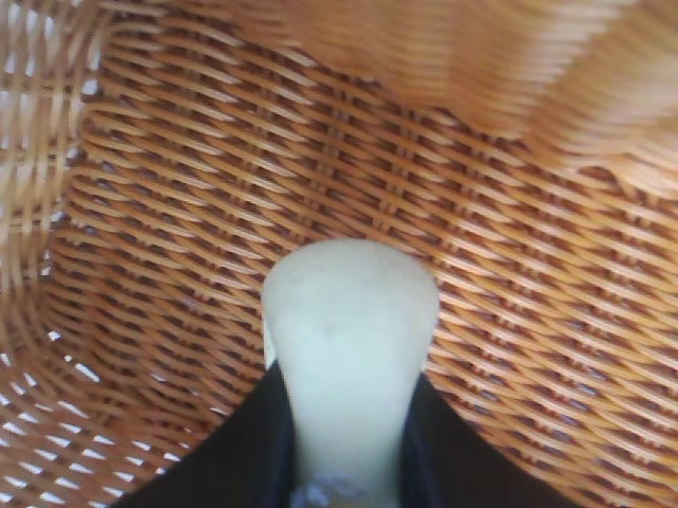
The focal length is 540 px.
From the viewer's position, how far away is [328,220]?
0.527 feet

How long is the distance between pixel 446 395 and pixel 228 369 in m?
0.070

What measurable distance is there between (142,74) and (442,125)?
0.090 m

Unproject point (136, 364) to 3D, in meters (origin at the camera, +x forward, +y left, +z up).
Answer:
(0.180, 0.067, -0.039)

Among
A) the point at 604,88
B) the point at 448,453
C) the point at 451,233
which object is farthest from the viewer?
the point at 451,233

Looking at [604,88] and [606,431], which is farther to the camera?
[606,431]

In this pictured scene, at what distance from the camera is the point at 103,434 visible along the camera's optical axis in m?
0.172

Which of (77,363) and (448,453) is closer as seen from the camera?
(448,453)

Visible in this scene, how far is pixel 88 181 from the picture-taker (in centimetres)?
17.1

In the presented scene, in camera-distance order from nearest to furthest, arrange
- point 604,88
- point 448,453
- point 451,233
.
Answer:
point 448,453 → point 604,88 → point 451,233

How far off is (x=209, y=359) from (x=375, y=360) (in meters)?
0.102

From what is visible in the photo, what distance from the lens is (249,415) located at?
0.282ft

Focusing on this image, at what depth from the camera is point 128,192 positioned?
0.169 metres

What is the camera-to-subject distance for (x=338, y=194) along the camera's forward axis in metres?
0.159

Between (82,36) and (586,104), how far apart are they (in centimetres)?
13.6

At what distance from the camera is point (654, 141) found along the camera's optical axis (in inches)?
4.80

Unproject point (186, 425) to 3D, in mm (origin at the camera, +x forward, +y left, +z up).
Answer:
(178, 50, -59)

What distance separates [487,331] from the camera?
0.159m

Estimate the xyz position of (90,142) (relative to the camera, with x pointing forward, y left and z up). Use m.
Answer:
(0.167, 0.076, 0.032)

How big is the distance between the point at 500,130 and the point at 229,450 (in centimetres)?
10.8

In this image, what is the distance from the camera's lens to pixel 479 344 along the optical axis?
0.159 meters

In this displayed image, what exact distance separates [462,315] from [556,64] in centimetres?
7.8
